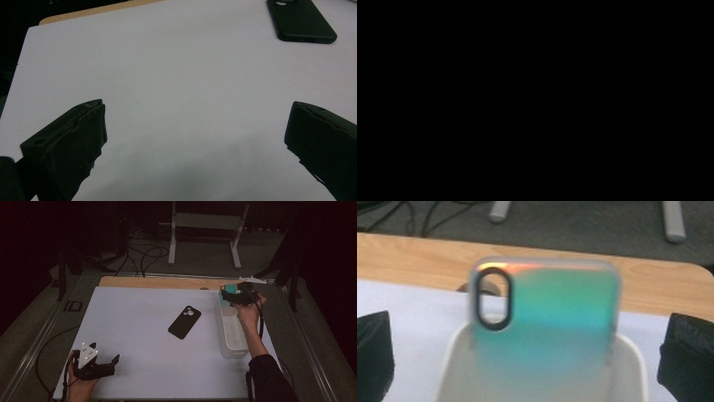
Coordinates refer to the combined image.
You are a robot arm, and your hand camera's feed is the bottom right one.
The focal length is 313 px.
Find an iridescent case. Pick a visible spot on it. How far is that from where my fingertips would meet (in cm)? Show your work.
Where the fingertips would meet: at (518, 329), depth ~ 11.2 cm
Iridescent case: at (542, 347), depth ~ 16.2 cm
Ahead = object depth - fingertip depth = 16.2 - 11.2 = 5.0 cm
Right of the fingertips ~ 1.7 cm
Down from the fingertips ~ 1.3 cm
Straight-line distance = sqrt(ahead**2 + right**2 + down**2) = sqrt(5.0**2 + 1.7**2 + 1.3**2) = 5.4 cm
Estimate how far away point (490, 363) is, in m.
0.169
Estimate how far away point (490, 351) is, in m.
0.165
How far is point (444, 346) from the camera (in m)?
0.273
